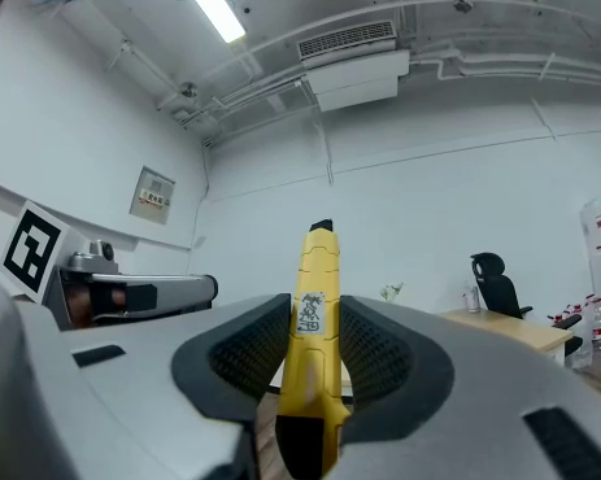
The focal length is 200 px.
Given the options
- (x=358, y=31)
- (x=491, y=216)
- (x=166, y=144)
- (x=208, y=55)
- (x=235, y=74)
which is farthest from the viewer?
(x=166, y=144)

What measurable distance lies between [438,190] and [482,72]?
128.4cm

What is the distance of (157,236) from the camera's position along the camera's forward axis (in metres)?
1.946

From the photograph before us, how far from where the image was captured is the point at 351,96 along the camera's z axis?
1.598 meters

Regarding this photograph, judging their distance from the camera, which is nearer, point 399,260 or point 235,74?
point 399,260

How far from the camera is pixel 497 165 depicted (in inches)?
47.17

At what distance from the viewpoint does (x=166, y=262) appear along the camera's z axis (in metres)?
2.048

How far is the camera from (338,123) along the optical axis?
1.961 metres

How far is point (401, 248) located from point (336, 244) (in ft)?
5.201

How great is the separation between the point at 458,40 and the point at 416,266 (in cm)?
221.0

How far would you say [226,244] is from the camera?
7.322 feet

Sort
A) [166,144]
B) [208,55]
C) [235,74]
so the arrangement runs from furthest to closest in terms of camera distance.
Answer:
[166,144] > [235,74] > [208,55]

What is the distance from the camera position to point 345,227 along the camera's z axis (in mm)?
1725

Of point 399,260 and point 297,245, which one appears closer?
point 399,260

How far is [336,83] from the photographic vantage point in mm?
1460

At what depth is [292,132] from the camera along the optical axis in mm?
2143

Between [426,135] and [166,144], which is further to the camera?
[166,144]

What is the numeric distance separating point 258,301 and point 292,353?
0.118 feet

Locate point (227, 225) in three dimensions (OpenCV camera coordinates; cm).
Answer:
(-86.4, -16.1, 228.1)

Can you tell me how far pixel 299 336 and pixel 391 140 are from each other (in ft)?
6.859

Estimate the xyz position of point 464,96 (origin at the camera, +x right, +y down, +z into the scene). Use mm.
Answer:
(1836, -1544, 1377)

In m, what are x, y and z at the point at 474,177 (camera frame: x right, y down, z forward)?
(1.551, -0.503, 1.296)

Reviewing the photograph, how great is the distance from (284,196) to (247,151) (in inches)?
37.70
